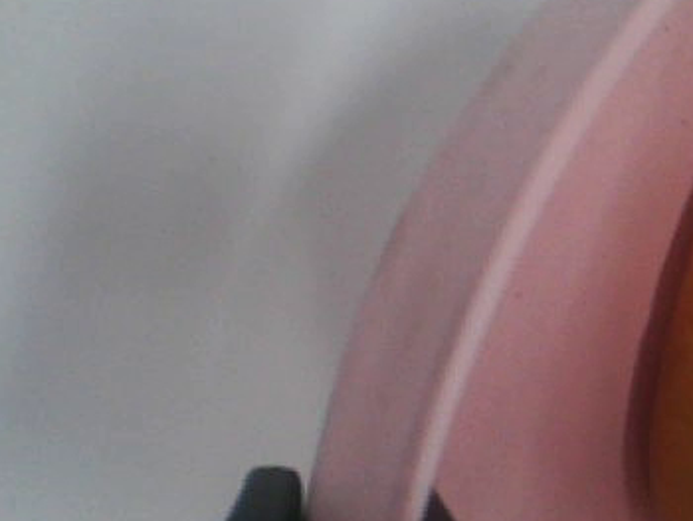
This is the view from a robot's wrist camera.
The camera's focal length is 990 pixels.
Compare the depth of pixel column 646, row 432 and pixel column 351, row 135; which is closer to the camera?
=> pixel column 646, row 432
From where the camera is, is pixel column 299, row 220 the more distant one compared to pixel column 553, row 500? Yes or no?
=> yes
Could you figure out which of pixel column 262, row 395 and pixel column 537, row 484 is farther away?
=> pixel column 262, row 395
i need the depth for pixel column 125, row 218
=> around 188mm
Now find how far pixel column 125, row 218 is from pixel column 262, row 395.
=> around 47mm
